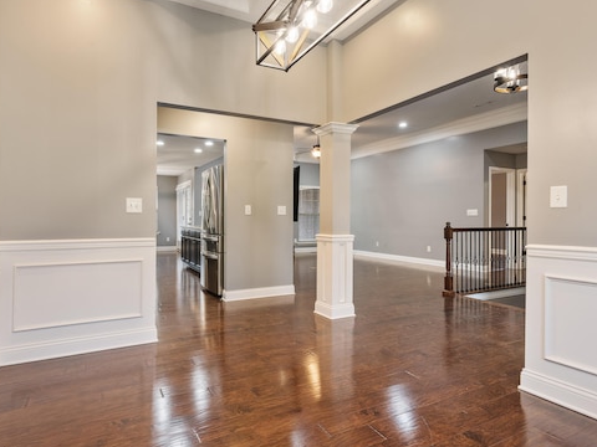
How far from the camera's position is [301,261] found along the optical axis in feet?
28.7

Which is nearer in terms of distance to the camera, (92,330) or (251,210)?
(92,330)

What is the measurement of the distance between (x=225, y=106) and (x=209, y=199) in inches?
79.3

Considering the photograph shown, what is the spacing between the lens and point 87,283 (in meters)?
2.67

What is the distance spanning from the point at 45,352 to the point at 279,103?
3.03 meters

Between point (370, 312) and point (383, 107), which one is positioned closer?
point (383, 107)

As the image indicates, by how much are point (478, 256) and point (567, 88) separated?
513cm

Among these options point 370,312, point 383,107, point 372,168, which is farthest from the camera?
point 372,168

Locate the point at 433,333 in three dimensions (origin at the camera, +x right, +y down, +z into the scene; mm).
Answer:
(1259, 1036, 3406)

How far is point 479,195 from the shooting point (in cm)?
711

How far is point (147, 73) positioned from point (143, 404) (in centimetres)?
257

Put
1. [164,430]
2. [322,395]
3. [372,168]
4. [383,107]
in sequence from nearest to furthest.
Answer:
[164,430]
[322,395]
[383,107]
[372,168]

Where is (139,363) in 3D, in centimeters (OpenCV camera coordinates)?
(-119, 104, 250)

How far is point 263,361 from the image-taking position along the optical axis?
2.60 m

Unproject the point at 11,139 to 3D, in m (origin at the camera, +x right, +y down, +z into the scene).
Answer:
(-2.14, -0.63, 2.36)

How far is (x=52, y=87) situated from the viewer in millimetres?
2494

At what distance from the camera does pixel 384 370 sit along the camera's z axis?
2.55 m

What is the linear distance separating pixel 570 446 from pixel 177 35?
3.86 metres

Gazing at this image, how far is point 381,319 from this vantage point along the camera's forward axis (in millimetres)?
3811

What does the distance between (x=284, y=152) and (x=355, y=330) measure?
2598mm

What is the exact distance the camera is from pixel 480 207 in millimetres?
7076

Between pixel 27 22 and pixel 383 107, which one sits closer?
pixel 27 22

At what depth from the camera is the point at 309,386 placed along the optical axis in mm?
2250
